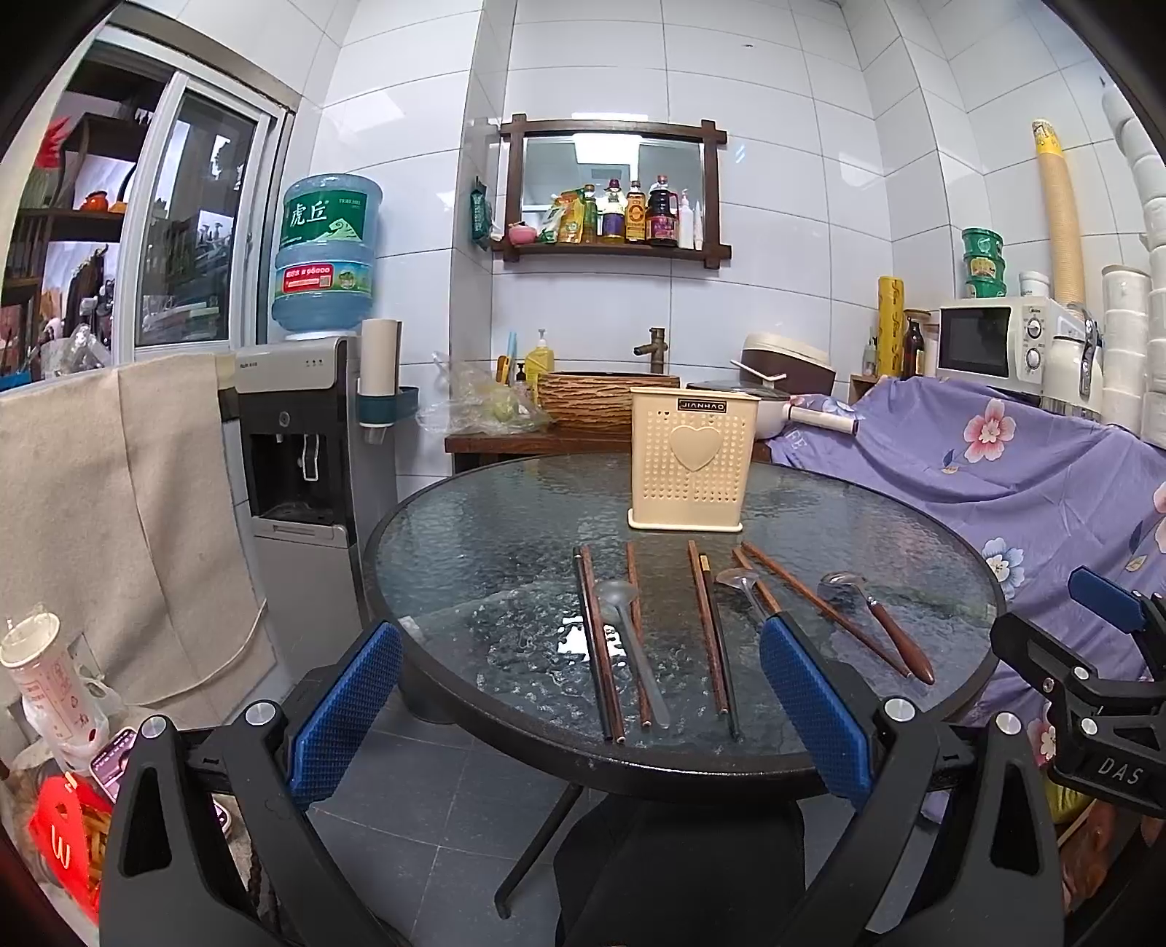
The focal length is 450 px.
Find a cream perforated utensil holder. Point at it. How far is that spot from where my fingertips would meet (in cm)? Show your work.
Where the fingertips would meet: pixel (581, 606), depth ≈ 13.1 cm
Cream perforated utensil holder: pixel (690, 438), depth ≈ 46.7 cm
Forward = object depth − fingertip depth = 46.7 − 13.1 = 33.6 cm
Right of the fingertips ≈ 11.6 cm
Down from the fingertips ≈ -8.9 cm
Total distance = √(forward² + right² + down²) = √(33.6² + 11.6² + (-8.9)²) = 36.6 cm
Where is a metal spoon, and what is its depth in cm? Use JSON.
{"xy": [617, 593], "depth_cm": 34.3}
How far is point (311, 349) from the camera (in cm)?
77.0
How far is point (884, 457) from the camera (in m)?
0.870
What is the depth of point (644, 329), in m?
1.395
